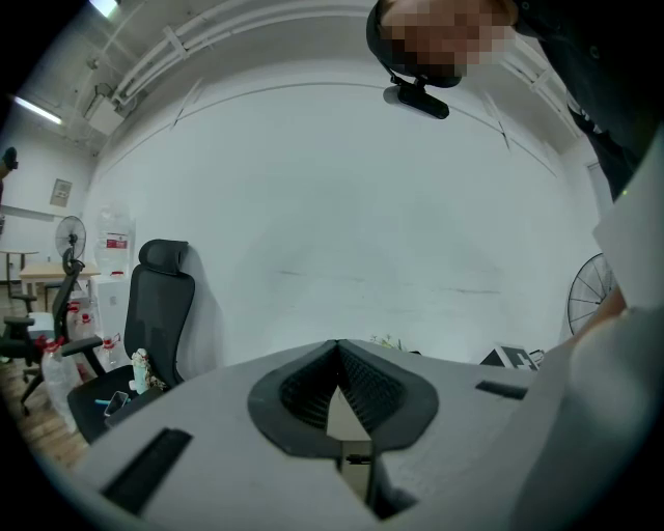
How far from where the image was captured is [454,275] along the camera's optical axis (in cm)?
57.9

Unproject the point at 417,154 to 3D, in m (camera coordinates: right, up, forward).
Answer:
(0.402, 0.532, 0.609)

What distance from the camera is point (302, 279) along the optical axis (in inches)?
23.58

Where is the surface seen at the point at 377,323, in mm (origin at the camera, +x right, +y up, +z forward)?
(169, -231, 579)

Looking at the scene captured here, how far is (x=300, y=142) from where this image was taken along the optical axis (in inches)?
24.66

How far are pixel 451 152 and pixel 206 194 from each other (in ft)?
4.248

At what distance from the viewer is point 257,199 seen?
2.034 feet

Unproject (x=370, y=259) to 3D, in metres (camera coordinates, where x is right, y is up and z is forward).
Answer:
(0.142, 0.017, 0.594)

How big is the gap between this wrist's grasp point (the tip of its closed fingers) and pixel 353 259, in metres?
0.496

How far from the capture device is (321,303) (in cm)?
59.1

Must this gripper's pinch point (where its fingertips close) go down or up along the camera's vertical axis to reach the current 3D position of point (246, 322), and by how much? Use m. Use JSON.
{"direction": "down", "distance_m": 0.196}

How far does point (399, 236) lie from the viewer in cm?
59.5

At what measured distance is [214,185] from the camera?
24.91 inches

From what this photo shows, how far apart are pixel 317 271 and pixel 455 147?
98.8 centimetres

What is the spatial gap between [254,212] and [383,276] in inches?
23.70

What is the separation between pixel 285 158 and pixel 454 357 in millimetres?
1211

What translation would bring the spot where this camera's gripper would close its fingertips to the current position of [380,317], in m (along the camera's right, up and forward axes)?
(0.172, -0.157, 0.470)

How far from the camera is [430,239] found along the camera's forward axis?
1.936 feet

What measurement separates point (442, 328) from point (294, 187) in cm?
88.1

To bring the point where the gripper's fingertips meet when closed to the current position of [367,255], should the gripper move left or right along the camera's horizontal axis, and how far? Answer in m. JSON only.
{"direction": "right", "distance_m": 0.122}

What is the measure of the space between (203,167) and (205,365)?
42.48 inches

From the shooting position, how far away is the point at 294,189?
61.7 cm
